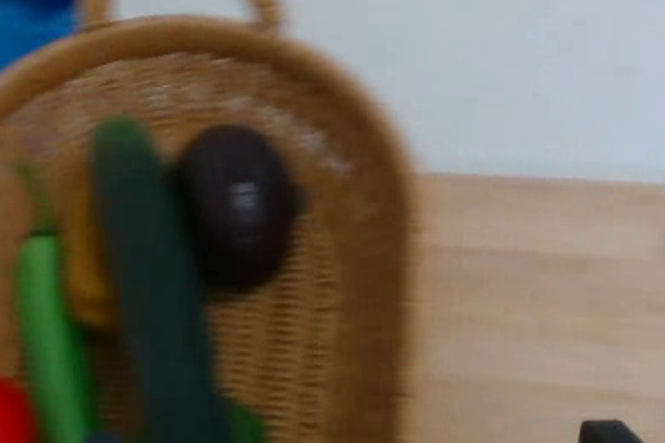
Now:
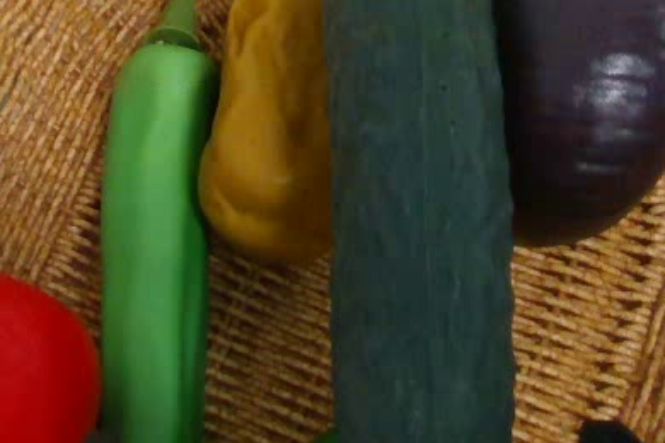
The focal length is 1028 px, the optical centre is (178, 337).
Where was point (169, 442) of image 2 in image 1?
[79, 440]
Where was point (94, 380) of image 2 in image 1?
[29, 414]
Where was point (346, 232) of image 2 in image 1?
[122, 296]
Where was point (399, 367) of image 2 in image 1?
[152, 346]
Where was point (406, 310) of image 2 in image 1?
[151, 321]
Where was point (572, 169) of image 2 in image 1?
[238, 243]
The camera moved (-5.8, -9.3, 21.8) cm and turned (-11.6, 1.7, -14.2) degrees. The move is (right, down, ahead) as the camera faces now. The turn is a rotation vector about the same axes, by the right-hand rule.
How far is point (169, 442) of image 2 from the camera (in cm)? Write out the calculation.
In image 1: (79, 440)
Lens distortion: small
Corrected for the turn = (79, 440) rotated by (11.6, -1.7, 14.2) degrees = (51, 202)
Disparity in y = 202 - 442 = -240 px
Pixels from centre = 202 - 337 = -135 px
Depth = (focal length · move down - pixels from centre · move ahead) / disparity = (1028 · (-9.3) - (-135) · 21.8) / (-240) = (-9560.4 - (-2943)) / (-240) = -6617.4 / (-240) = 27.6 cm
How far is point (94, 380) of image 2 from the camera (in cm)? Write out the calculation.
In image 1: (29, 414)
Lens distortion: small
Corrected for the turn = (29, 414) rotated by (11.6, -1.7, 14.2) degrees = (8, 164)
Disparity in y = 164 - 380 = -216 px
Pixels from centre = 164 - 337 = -173 px
Depth = (focal length · move down - pixels from centre · move ahead) / disparity = (1028 · (-9.3) - (-173) · 21.8) / (-216) = (-9560.4 - (-3771.4)) / (-216) = -5789 / (-216) = 26.8 cm
